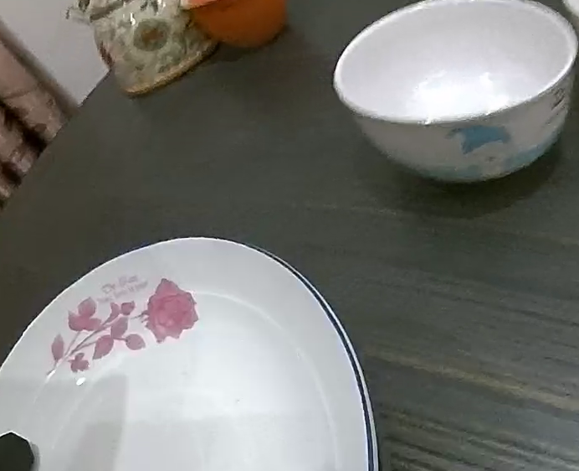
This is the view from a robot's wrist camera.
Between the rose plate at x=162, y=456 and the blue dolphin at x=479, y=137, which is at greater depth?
The blue dolphin
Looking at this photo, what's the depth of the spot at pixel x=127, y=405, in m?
About 0.174 meters
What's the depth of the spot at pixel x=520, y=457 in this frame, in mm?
About 162 millimeters
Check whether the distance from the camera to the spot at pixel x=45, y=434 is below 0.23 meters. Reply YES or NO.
YES
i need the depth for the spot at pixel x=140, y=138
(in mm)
About 431 millimeters
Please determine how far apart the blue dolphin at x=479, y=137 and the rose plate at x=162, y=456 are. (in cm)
About 17.2 centimeters
